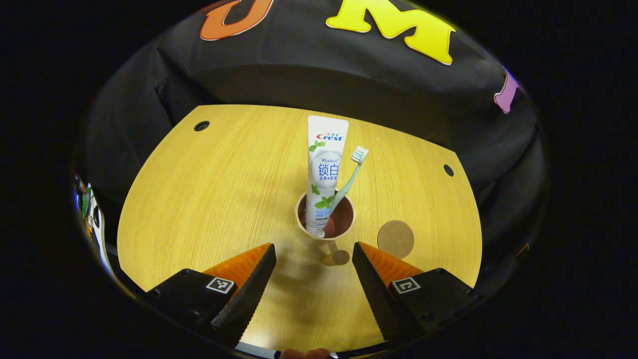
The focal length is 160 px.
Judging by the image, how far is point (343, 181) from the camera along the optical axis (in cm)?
32.5

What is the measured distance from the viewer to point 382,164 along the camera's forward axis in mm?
365

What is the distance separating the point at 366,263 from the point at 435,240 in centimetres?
28.9

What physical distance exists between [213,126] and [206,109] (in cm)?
15.3

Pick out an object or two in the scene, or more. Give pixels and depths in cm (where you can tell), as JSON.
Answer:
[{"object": "wooden desk", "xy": [219, 189], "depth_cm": 27.1}, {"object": "toothpaste", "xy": [325, 170], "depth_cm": 14.9}, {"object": "round brown coaster", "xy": [395, 239], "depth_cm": 26.4}, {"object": "toothbrush", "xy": [349, 180]}, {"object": "cup", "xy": [342, 218], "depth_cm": 22.0}]

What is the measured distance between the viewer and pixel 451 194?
0.354 meters

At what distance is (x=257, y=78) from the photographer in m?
0.340

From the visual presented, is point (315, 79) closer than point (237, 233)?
No

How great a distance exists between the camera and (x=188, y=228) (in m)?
0.214

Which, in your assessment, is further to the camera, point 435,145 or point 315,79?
point 435,145

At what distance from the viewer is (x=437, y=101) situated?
0.325 metres

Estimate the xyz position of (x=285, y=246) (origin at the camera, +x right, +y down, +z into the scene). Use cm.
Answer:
(-5.3, 11.7, 23.9)

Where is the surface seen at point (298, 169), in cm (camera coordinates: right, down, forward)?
(-3.9, -3.1, 32.6)

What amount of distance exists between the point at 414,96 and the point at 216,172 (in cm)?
56.4

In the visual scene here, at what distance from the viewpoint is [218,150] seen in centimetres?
32.3

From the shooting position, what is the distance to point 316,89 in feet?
1.236

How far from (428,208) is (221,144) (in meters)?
0.540
